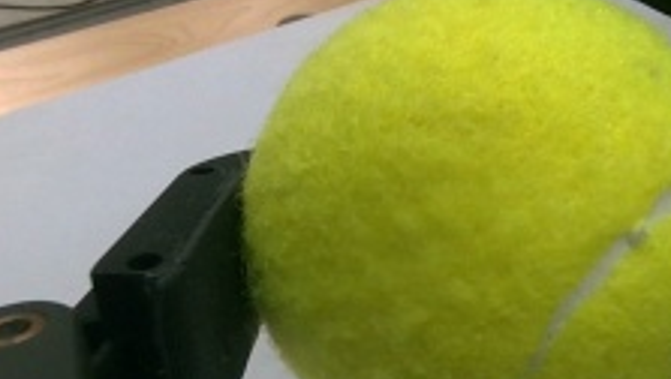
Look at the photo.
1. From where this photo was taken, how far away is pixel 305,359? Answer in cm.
Close to 7.2 cm.
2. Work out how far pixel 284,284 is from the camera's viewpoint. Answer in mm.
The depth is 70 mm.
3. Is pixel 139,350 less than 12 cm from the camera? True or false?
True.
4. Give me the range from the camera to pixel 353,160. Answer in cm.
About 6.2 cm.
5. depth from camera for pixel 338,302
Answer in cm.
6.4 cm.
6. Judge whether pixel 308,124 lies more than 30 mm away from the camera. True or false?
True.
